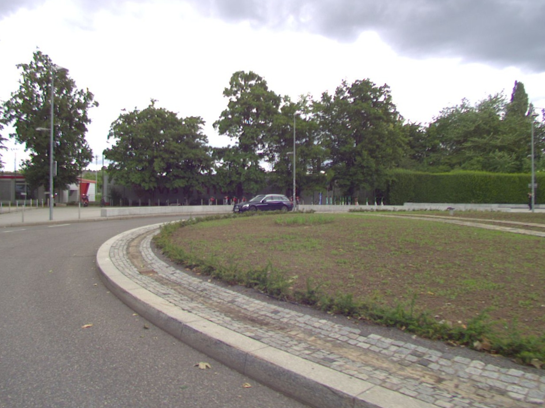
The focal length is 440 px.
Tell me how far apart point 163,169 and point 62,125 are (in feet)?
38.6

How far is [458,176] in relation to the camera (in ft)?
171

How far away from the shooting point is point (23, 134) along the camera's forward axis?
140 ft

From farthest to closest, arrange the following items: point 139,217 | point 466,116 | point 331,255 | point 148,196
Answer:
point 466,116 > point 148,196 > point 139,217 > point 331,255

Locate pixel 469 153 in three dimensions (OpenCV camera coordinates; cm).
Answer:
(2462, -622, 5832)

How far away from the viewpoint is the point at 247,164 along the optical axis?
47.9m

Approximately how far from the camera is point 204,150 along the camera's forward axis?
48281 millimetres

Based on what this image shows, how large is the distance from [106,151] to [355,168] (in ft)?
91.0

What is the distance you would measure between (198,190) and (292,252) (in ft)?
128

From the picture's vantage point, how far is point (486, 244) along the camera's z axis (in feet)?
29.9

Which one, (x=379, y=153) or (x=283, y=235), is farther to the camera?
(x=379, y=153)

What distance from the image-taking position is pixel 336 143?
5391 cm

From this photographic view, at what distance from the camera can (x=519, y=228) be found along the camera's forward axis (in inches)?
494

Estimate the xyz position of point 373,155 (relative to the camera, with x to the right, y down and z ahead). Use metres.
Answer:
(11.34, -5.43, 51.40)

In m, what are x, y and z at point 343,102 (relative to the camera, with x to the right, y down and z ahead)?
(8.07, -11.34, 51.14)

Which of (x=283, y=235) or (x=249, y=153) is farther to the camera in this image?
(x=249, y=153)

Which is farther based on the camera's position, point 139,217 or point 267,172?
point 267,172

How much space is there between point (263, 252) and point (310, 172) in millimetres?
42370

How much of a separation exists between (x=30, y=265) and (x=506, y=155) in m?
62.3

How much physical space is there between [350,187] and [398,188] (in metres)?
5.54

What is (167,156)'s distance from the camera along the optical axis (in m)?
45.3

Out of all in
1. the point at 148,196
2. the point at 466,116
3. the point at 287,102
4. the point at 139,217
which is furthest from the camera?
the point at 466,116

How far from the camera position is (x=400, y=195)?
51268mm
